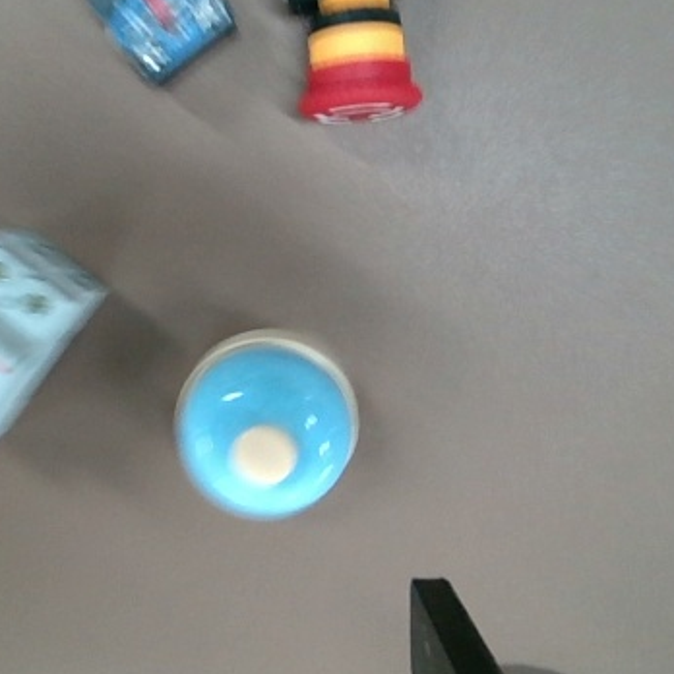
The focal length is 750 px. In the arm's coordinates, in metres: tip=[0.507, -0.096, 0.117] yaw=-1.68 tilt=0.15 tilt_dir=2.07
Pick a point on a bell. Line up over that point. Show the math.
Bell: pixel (268, 427)
Where the gripper would land: (231, 460)
Error right in the picture ≈ 0.012 m
Error up in the picture ≈ 0.011 m
Picture right, in the arm's axes = (cos(yaw), sin(yaw)) = (cos(-1.68), sin(-1.68)) = (-0.109, -0.994)
Picture up, in the arm's axes = (-sin(yaw), cos(yaw)) = (0.994, -0.109)
Move = error right × picture right + error up × picture up = 0.012 × (-0.109, -0.994) + 0.011 × (0.994, -0.109) = (0.010, -0.013) m
Goal = tip + move = (0.507, -0.096) + (0.010, -0.013) = (0.517, -0.109) m
Length of the move = √(0.010² + (-0.013)²) = 0.016 m
Lined up before moving (within 0.02 m)? 0.016 < 0.02, so yes
